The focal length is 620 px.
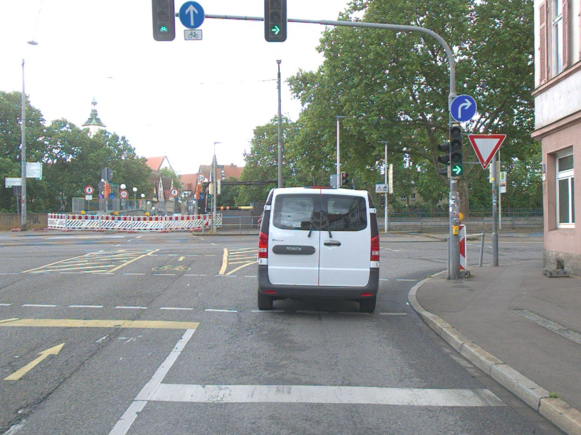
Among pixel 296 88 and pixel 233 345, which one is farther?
pixel 296 88

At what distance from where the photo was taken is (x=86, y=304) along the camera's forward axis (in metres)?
9.77

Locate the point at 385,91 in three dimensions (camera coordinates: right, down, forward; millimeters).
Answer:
(6903, -8700, 44469)

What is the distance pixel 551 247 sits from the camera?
15261 millimetres

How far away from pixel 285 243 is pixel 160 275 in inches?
244

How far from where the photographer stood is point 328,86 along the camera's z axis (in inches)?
1551

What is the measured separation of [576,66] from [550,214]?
12.0 feet

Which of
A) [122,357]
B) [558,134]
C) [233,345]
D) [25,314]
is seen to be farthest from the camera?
[558,134]

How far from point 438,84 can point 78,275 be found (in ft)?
103

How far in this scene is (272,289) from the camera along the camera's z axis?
342 inches

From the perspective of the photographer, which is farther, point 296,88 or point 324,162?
point 324,162

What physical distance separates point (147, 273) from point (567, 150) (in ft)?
34.1

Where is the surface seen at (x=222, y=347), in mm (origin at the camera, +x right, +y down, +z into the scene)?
(-753, 1377, 6893)

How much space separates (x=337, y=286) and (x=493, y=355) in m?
2.89

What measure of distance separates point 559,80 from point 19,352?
1277 centimetres

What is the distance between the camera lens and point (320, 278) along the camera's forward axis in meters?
8.76

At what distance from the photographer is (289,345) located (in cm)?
867

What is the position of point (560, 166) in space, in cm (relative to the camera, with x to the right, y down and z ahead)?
(674, -121, 1522)

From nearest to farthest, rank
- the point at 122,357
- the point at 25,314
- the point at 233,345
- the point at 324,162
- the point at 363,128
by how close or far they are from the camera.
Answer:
the point at 122,357 < the point at 233,345 < the point at 25,314 < the point at 363,128 < the point at 324,162

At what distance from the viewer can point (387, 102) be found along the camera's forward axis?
38132 mm

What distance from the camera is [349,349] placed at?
7.04 m

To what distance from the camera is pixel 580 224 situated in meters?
13.5

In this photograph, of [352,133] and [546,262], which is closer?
[546,262]
